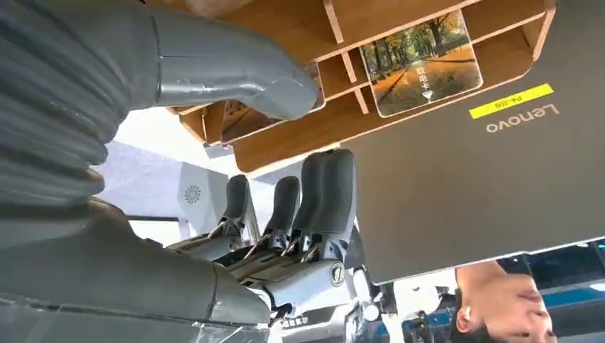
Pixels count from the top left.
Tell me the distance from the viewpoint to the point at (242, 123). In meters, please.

0.149 m.

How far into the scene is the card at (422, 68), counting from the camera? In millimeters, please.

156 mm or so.

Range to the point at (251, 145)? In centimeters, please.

Depth: 20.7 cm.

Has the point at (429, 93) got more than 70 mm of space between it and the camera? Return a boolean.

True

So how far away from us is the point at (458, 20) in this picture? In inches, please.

Its depth is about 5.9 in.

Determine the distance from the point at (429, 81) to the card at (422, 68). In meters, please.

0.008 m

